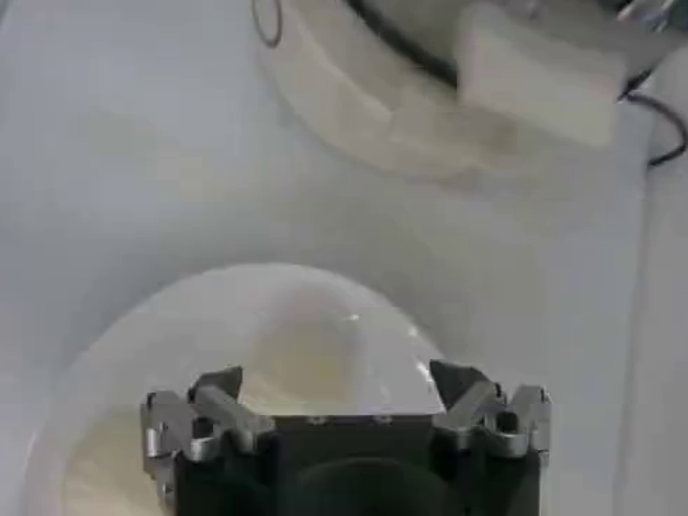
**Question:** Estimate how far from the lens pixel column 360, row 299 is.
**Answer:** 34.5 centimeters

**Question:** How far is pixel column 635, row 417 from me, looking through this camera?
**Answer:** 41.9 centimeters

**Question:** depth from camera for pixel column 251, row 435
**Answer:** 11.9 centimeters

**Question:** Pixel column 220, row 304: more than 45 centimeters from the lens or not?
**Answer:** No

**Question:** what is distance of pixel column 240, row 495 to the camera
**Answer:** 10.8 centimeters

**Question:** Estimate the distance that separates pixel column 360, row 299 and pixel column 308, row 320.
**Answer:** 4.2 centimeters

